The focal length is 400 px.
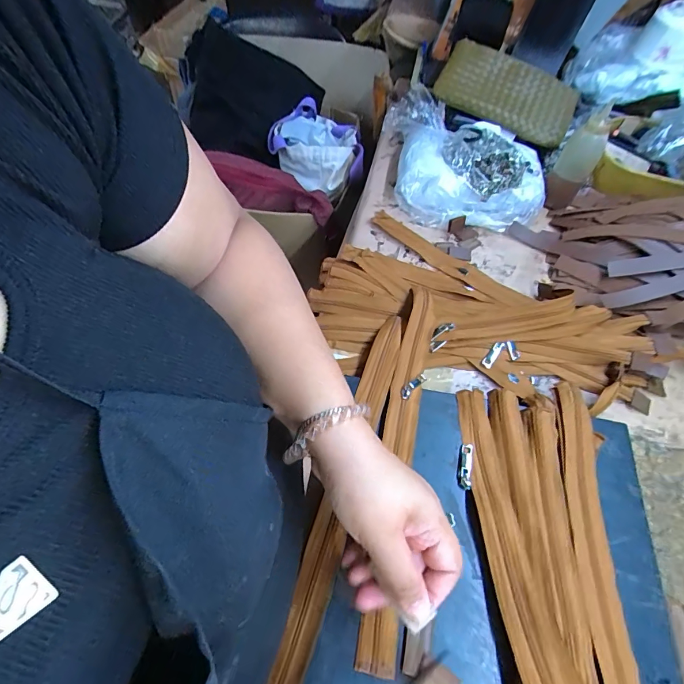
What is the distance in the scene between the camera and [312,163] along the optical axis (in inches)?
29.19

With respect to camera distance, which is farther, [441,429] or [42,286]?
[441,429]

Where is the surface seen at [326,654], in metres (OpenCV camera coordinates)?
(-0.012, 0.237, 0.301)

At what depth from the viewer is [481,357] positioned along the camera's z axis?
45.2cm

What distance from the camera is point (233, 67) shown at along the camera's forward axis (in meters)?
0.81

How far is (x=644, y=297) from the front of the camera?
18.76 inches

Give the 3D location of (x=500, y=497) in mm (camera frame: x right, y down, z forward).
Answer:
(139, 136, 349)

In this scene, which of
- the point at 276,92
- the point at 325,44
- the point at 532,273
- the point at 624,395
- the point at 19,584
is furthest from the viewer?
the point at 325,44

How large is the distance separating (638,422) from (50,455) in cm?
51.1

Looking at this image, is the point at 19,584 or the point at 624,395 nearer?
the point at 19,584

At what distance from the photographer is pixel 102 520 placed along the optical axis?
0.16 metres

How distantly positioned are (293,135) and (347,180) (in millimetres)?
126

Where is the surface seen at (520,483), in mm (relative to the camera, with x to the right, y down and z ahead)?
(158, 125, 353)

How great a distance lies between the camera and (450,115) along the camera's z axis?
0.62m

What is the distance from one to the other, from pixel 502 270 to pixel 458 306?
0.333 ft

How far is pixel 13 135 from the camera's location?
148 millimetres

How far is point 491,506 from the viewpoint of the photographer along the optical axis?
0.35 metres

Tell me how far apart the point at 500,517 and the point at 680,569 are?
17.3 centimetres

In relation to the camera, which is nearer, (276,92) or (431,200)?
(431,200)

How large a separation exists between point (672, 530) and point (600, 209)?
1.336 ft

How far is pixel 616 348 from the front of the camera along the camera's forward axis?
44.5cm

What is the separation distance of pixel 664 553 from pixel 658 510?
3.9 cm

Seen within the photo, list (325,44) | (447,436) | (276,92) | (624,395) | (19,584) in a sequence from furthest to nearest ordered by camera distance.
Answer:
(325,44) > (276,92) > (624,395) > (447,436) > (19,584)
